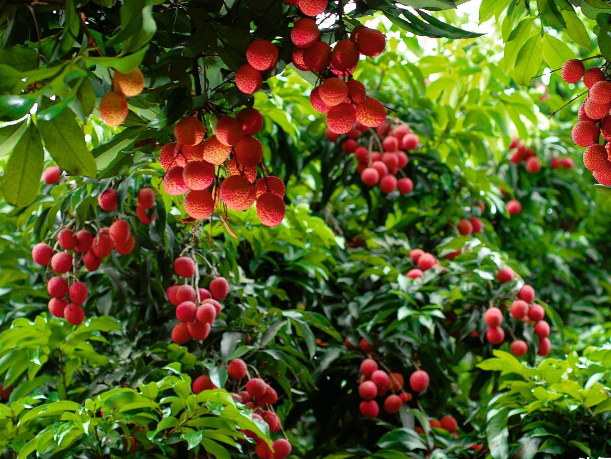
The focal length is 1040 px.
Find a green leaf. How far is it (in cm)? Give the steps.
Location: (23, 169)
Edge pixels: (15, 206), (34, 126)
Apparent size = √((34 - 15)² + (206 - 126)²) = 82 px
Actual size ≈ 9.3 cm
Depth = focal length · actual size / apparent size = 1040 · 9.3 / 82 = 118.0 cm
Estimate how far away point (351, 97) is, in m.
1.27
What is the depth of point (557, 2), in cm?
150.6
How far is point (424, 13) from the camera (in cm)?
131.0
